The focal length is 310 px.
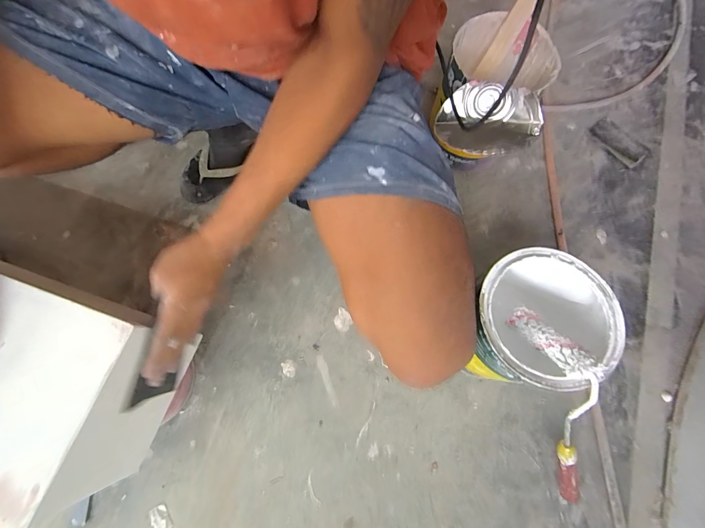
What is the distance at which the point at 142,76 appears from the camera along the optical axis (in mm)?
363

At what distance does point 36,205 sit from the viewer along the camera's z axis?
628 millimetres

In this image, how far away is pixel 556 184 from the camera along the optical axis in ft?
2.06

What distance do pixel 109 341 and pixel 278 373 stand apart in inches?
10.72

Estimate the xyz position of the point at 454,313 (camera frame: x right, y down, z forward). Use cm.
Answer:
(10.7, 5.1, 32.0)

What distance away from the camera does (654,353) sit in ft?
1.73

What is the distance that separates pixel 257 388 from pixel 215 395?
0.238ft

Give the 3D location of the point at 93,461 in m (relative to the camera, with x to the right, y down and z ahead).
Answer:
(-0.271, 0.207, 0.320)

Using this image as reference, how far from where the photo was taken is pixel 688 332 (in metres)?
0.56

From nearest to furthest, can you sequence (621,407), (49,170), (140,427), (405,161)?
(405,161) < (140,427) < (49,170) < (621,407)

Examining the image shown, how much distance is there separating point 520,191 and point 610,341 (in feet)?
1.23

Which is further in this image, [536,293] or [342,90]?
[536,293]

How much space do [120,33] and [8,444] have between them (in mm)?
441

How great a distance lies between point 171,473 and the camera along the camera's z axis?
49.2 centimetres

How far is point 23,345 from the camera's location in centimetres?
31.8

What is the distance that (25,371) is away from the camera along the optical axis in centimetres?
31.0

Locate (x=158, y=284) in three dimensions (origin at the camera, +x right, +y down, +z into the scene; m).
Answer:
(-0.216, 0.023, 0.341)

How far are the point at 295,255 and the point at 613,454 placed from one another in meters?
0.63

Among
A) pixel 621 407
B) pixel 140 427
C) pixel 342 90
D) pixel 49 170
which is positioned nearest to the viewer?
pixel 342 90

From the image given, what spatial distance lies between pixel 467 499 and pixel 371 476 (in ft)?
0.49

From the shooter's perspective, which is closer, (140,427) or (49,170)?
(140,427)

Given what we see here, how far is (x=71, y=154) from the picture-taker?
0.41 meters

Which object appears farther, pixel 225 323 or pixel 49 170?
pixel 225 323
